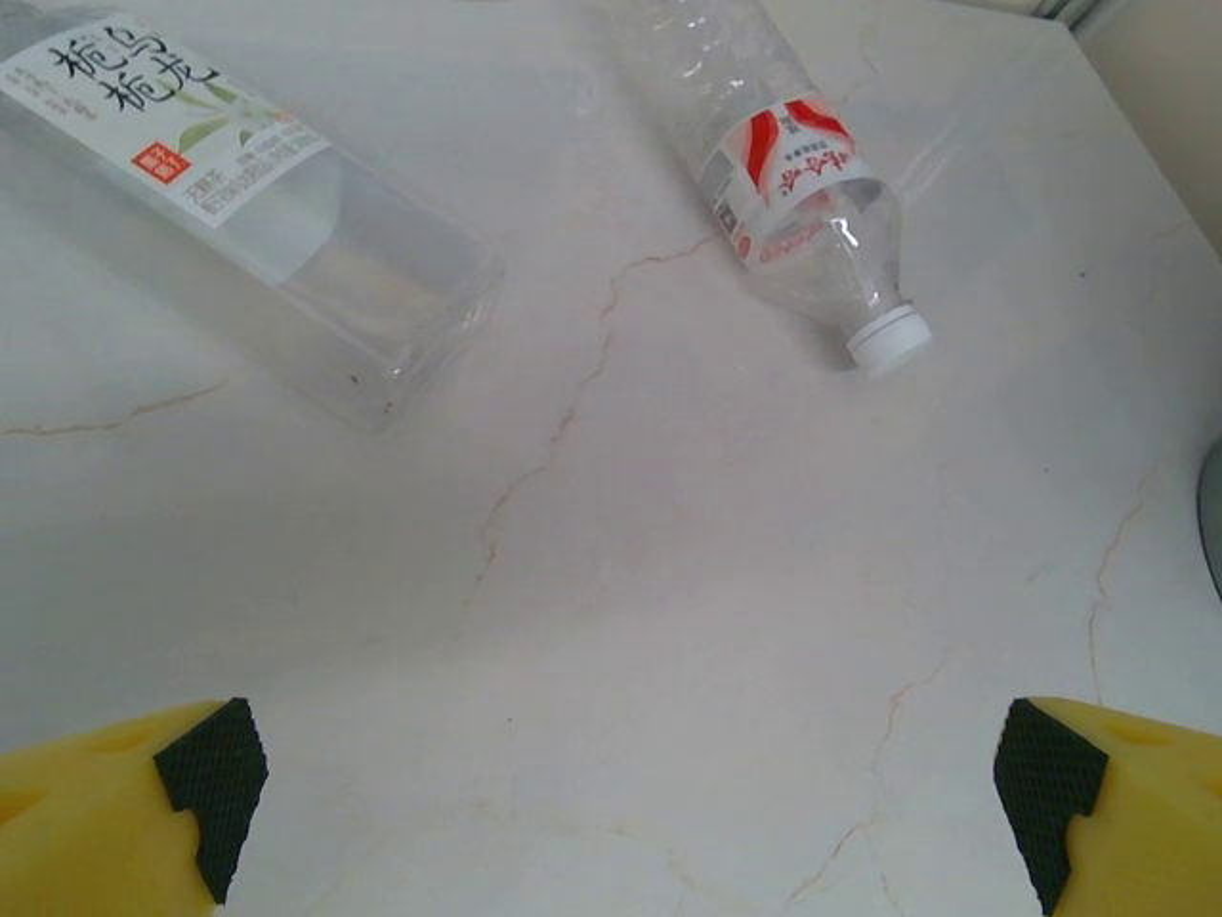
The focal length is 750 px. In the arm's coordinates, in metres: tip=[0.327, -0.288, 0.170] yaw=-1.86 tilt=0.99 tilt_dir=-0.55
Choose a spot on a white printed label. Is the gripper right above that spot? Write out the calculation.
White printed label: pixel (791, 151)
Spot straight below the gripper: (441, 808)
Gap right in the image ≈ 0.109 m
Gap up in the image ≈ 0.243 m
Image right, in the arm's axes = (cos(yaw), sin(yaw)) = (cos(-1.86), sin(-1.86)) = (-0.285, -0.958)
Image up, in the arm's axes = (-sin(yaw), cos(yaw)) = (0.958, -0.285)
Move = gap right × image right + gap up × image up = 0.109 × (-0.285, -0.958) + 0.243 × (0.958, -0.285) = (0.202, -0.174) m
New position = tip + move = (0.327, -0.288) + (0.202, -0.174) = (0.529, -0.462) m
Distance to move = √(0.202² + (-0.174)²) = 0.267 m
Lined up (within 0.02 m)? 0.267 ≥ 0.02, so no
